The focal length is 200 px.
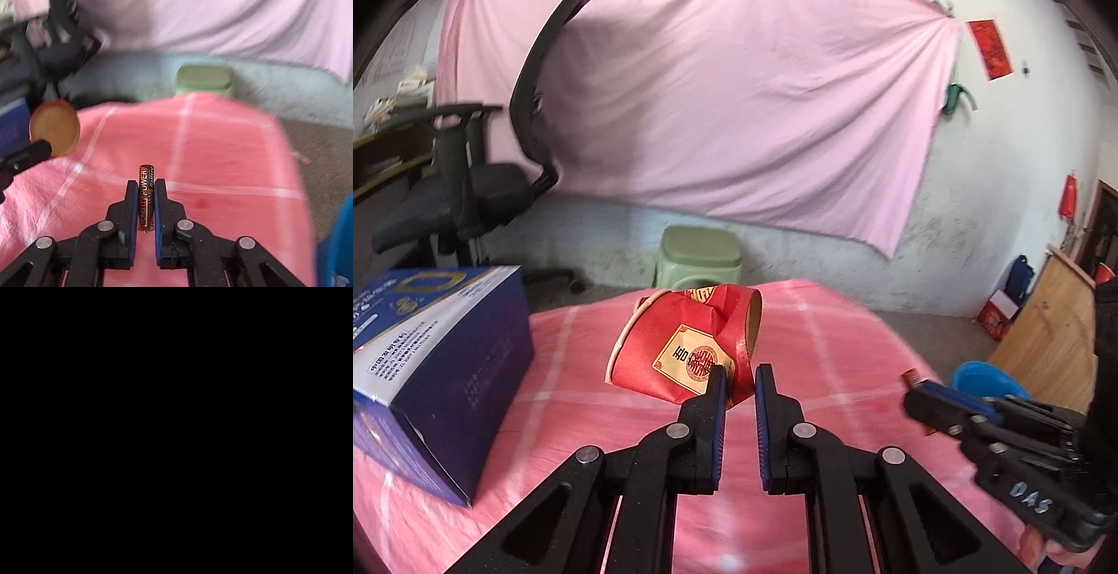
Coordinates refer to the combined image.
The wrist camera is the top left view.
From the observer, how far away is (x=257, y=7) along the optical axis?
2.135ft

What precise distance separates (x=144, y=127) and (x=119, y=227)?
0.550ft

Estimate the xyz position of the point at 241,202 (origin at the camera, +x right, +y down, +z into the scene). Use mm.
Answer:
(57, 50, 159)

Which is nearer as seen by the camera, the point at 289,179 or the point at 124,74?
the point at 289,179

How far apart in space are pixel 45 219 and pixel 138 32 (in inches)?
36.99

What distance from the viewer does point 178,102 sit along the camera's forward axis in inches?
10.66

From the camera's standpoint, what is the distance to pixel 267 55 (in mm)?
808

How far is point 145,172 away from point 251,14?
876 millimetres

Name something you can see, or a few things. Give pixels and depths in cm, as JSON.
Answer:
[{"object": "pink checked counter", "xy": [229, 158], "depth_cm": 19.7}, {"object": "orange-and-black battery", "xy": [147, 190], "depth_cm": 11.5}]

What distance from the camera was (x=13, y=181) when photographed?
0.179 meters

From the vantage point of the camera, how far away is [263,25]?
0.704 m

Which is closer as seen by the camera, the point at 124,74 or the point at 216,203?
the point at 216,203

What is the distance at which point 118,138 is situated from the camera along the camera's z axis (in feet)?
0.748

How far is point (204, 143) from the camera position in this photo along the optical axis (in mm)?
213

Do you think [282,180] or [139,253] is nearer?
[139,253]

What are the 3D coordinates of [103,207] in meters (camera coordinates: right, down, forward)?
(-0.064, 0.058, 0.165)

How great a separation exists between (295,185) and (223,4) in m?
0.817

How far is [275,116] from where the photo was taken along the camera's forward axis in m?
1.058
